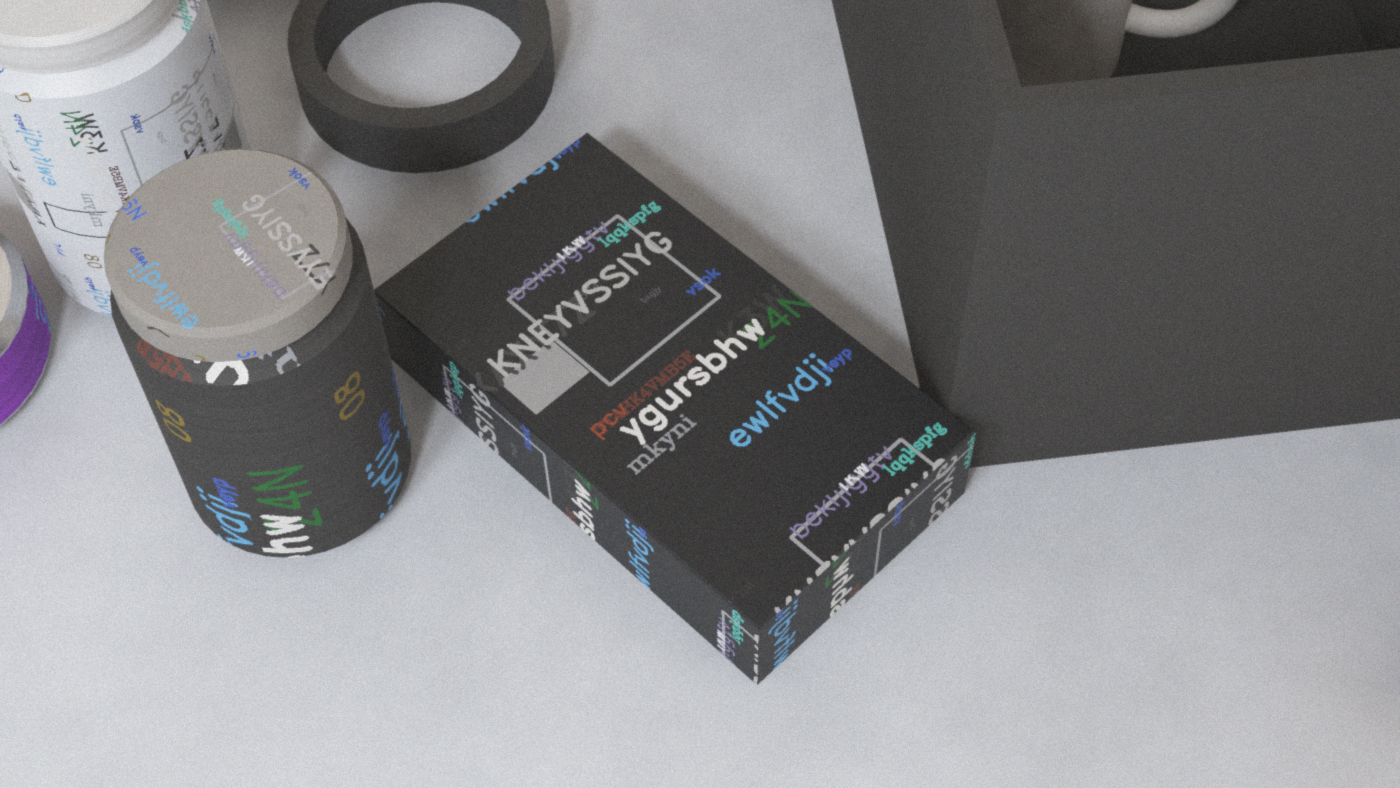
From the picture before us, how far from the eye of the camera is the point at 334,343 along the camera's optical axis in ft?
1.801

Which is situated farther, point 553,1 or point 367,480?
point 553,1

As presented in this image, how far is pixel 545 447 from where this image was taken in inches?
23.87

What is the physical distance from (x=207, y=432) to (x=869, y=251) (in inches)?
9.60

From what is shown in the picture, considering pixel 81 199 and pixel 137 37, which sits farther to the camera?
pixel 81 199

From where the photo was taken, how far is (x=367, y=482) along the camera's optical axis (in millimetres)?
606

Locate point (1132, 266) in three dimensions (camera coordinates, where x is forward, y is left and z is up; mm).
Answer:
(561, -122, 36)

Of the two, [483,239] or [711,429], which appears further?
[483,239]

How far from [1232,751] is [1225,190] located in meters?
0.167

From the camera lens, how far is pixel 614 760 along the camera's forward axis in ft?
1.920

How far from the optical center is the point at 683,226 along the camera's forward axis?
2.134ft

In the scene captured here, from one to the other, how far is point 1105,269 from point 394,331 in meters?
0.230

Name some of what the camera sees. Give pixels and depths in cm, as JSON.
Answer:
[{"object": "box", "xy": [676, 401], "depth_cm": 61.2}]

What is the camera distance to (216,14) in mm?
759

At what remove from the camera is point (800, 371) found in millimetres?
617

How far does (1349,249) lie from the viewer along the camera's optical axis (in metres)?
0.567

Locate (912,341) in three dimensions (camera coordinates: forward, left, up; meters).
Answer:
(0.662, -0.071, 0.017)

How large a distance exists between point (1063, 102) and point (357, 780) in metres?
0.280
